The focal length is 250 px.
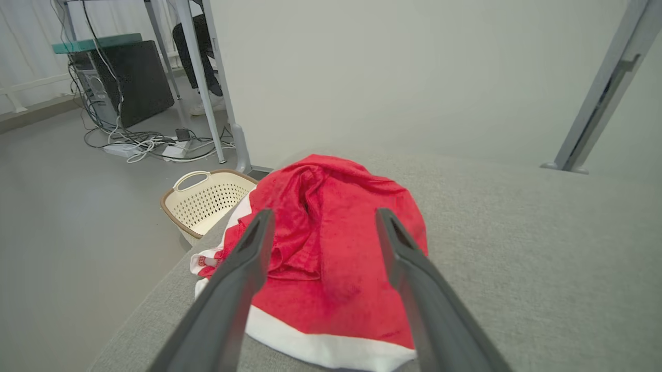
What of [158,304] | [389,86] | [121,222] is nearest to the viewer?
[158,304]

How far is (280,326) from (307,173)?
132 mm

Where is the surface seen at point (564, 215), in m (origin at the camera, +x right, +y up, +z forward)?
(0.249, -0.020, 0.265)

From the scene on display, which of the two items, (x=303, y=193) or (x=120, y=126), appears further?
(x=120, y=126)

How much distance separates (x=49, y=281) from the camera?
0.659 m

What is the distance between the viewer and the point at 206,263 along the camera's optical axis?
0.742 feet

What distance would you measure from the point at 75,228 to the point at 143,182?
0.289 metres

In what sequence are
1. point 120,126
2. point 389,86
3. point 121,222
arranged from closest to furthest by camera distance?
point 389,86, point 121,222, point 120,126

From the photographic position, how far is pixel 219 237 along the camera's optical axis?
0.284 meters

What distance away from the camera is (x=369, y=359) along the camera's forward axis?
136mm

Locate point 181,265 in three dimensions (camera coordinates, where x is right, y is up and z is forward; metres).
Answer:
(-0.153, -0.070, 0.254)

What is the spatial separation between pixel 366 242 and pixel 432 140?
23.91 inches

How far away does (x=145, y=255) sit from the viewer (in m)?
0.730

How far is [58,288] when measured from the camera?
2.102 ft

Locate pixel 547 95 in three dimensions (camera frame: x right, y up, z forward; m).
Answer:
(0.497, 0.235, 0.570)

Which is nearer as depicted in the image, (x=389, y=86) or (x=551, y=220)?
(x=551, y=220)

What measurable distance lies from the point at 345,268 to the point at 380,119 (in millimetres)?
625

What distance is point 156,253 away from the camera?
73.5cm

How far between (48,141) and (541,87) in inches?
93.16

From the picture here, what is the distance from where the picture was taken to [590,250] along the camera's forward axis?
0.222 metres

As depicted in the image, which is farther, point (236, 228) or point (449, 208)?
point (449, 208)

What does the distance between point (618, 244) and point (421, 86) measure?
1.755ft

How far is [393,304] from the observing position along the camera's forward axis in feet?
0.518
